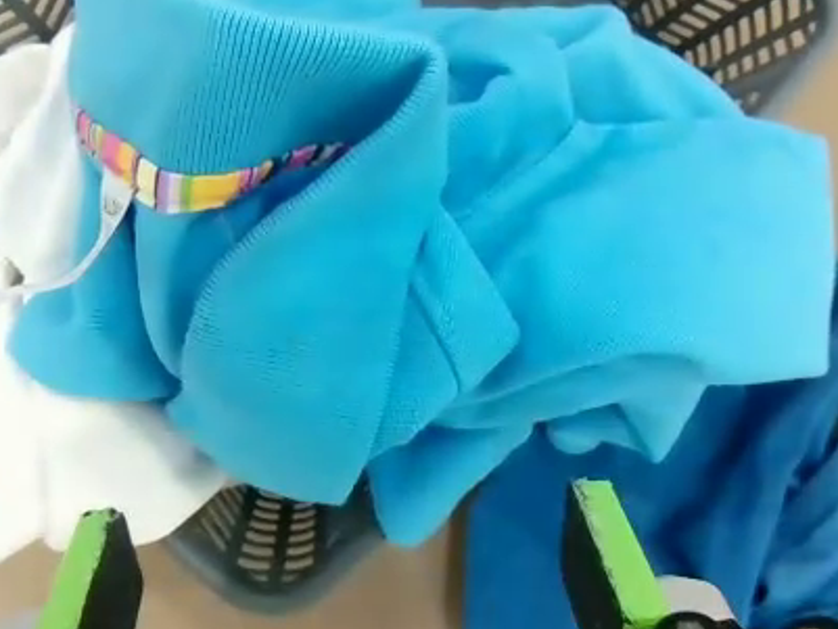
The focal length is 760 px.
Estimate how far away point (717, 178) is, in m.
0.19
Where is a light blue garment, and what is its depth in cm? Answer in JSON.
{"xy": [556, 237], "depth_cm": 18.9}
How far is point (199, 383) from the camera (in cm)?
17.5
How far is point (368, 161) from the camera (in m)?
0.14
